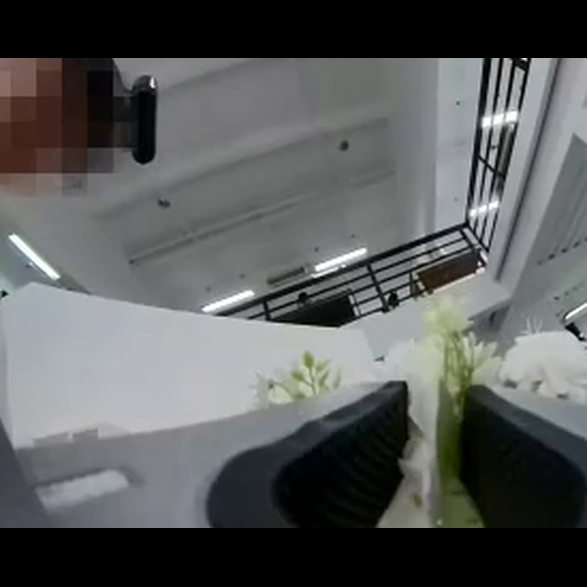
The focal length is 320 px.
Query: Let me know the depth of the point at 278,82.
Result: That's 4.65m.
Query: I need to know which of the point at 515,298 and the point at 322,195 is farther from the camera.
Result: The point at 322,195 is more distant.
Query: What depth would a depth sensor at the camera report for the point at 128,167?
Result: Roughly 5.51m from the viewpoint.
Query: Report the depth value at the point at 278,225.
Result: Its depth is about 6.92m.
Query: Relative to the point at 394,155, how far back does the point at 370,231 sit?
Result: It's 1.54m deeper.
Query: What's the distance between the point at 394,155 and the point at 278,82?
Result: About 2.66m, straight-line.
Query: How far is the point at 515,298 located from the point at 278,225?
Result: I get 4.88m.
